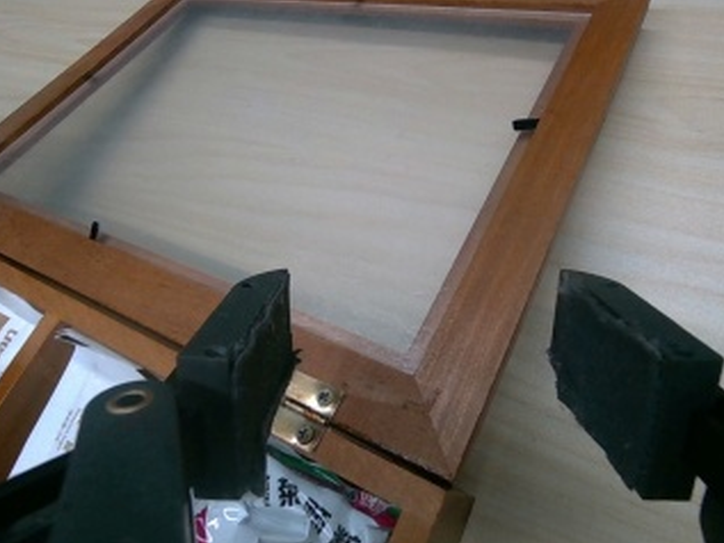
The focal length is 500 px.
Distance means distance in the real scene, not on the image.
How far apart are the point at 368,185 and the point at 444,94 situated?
0.053 m

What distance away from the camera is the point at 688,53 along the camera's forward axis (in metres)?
0.182

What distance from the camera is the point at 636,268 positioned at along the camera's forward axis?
0.508 feet

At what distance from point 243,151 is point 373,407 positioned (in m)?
0.162

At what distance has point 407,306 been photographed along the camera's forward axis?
0.572 feet

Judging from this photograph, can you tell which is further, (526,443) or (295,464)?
(526,443)

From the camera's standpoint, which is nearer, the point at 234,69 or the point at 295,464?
the point at 295,464

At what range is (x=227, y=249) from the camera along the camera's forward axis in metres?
0.213

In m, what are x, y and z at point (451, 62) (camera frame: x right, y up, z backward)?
(0.040, 0.093, -0.218)

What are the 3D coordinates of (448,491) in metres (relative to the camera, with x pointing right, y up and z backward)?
(0.018, -0.045, -0.101)

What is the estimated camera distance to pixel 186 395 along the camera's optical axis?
6.9cm

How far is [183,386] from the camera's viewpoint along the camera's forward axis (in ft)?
0.226

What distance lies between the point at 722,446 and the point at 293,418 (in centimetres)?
8.4

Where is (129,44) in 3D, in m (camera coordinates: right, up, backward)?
(-0.124, 0.121, -0.267)

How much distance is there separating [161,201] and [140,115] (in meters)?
0.069

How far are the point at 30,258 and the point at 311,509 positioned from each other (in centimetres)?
13.4

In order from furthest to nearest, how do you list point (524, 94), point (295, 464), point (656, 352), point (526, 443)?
point (524, 94)
point (526, 443)
point (295, 464)
point (656, 352)

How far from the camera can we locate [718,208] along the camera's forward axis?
6.08 inches

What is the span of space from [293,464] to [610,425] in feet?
0.232

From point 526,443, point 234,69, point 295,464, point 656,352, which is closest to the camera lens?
point 656,352

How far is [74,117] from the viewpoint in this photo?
0.968 ft

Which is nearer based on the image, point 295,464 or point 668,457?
point 668,457

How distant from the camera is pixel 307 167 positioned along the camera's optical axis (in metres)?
0.218
